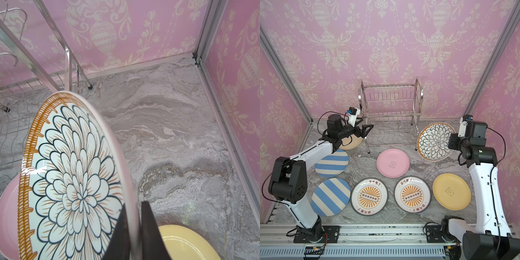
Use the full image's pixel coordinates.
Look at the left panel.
Input: i need the depth for the point at 24,225
A) 9.5 cm
B) 19.0 cm
Output: B
Input: What's the camera depth reading for the dark petal-patterned plate at 72,180?
A) 17.9 cm
B) 31.1 cm
Output: A
Input: the camera and the point at 108,189 more than 7 cm apart?
A) No
B) Yes
Output: B
